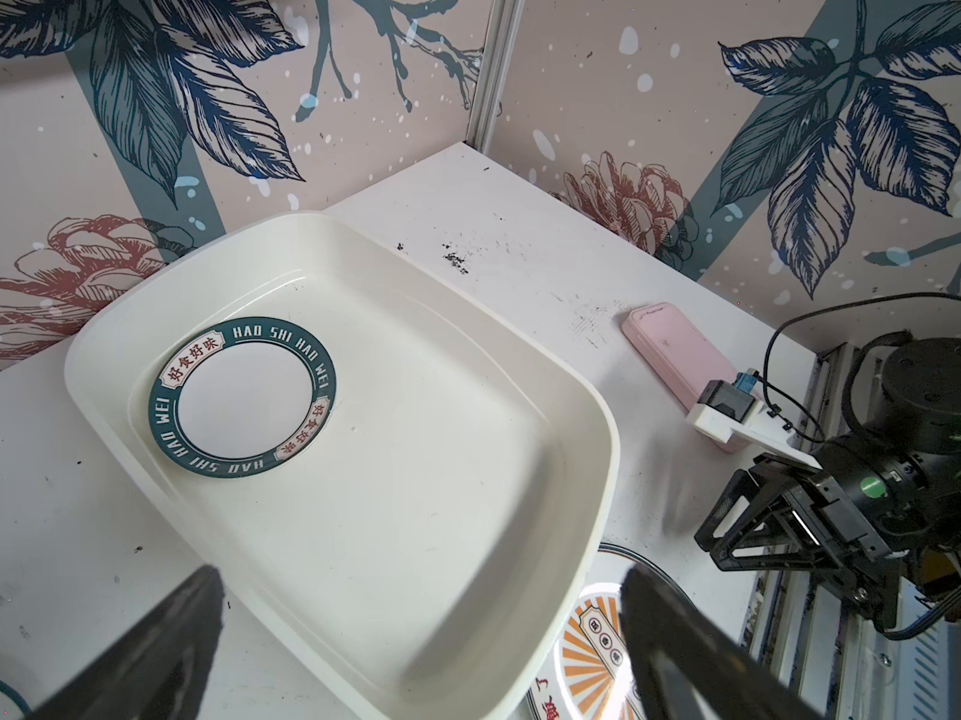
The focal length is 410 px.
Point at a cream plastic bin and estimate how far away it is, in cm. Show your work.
Location: (405, 551)
Edge pixels: (182, 259), (556, 633)
Size in the image = √((556 - 182)² + (633 - 259)²) = 529 px
True size ≈ 46.8 cm
Distance = focal length × true size / size in the image = 410 × 46.8 / 529 = 36.3 cm
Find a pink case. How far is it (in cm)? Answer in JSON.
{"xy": [681, 353], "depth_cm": 53.6}
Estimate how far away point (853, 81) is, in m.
0.486
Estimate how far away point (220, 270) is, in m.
0.467
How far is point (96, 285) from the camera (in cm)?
47.5
